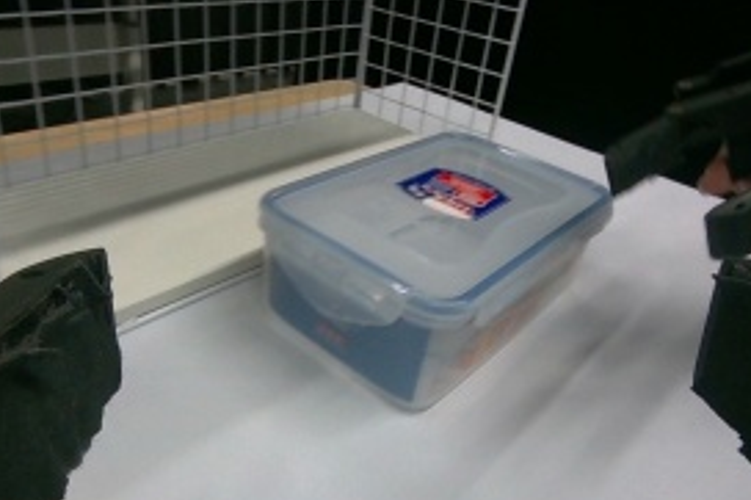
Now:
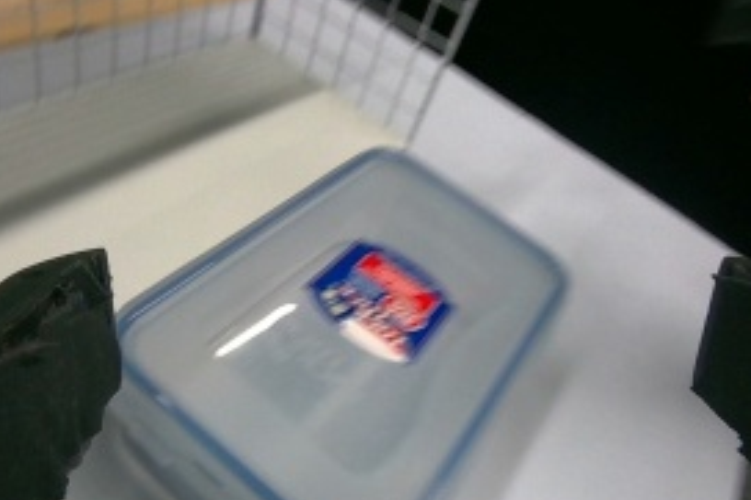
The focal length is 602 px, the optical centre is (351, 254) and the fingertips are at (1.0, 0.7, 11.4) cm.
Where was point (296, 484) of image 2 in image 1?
[392, 264]
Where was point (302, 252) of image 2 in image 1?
[393, 172]
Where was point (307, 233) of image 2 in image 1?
[397, 165]
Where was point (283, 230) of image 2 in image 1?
[378, 162]
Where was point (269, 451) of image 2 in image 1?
[372, 248]
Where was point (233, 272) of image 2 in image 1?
[344, 177]
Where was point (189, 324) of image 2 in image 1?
[315, 196]
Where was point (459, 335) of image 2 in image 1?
[515, 211]
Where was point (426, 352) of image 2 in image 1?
[488, 216]
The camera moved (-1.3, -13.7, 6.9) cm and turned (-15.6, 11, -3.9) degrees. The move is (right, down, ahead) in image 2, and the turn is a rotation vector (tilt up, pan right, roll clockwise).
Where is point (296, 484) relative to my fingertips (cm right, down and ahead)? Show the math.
Match in image 1: (392, 264)
Lens distortion: small
With the camera's turn undone = (392, 264) rotated by (15.6, -11, 3.9) degrees = (280, 95)
Parallax in y = 95 - 484 = -389 px
Pixels from centre = 95 - 254 = -159 px
Depth = (focal length × move down - pixels from centre × move ahead) / parallax = (602 × (-13.7) - (-159) × 6.9) / (-389) = (-8247.4 - (-1097.1)) / (-389) = -7150.3 / (-389) = 18.4 cm
Right of the camera = (x - centre x) × depth / focal length = (296 - 351) × 18.4 / 602 = -1.7 cm
Down from the camera = (y - centre y) × depth / focal length = (484 - 254) × 18.4 / 602 = 7.0 cm
From the fingertips = (right, down, depth) - fingertips = (-1.7, 7.0, 18.4) - (1.0, 0.7, 11.4) = (-2.7, 6.3, 7.0) cm
Is that point where the fingertips would close? no
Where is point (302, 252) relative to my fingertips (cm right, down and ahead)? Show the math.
Match in image 1: (393, 172)
Lens distortion: small
With the camera's turn undone = (393, 172) rotated by (15.6, -11, 3.9) degrees = (287, -8)
Parallax in y = -8 - 252 = -260 px
Pixels from centre = -8 - 254 = -262 px
Depth = (focal length × move down - pixels from centre × move ahead) / parallax = (602 × (-13.7) - (-262) × 6.9) / (-260) = (-8247.4 - (-1807.8)) / (-260) = -6439.6 / (-260) = 24.8 cm
Right of the camera = (x - centre x) × depth / focal length = (302 - 351) × 24.8 / 602 = -2.0 cm
Down from the camera = (y - centre y) × depth / focal length = (252 - 254) × 24.8 / 602 = -0.1 cm
From the fingertips = (right, down, depth) - fingertips = (-2.0, -0.1, 24.8) - (1.0, 0.7, 11.4) = (-3.0, -0.8, 13.4) cm
Is that point where the fingertips would close? no
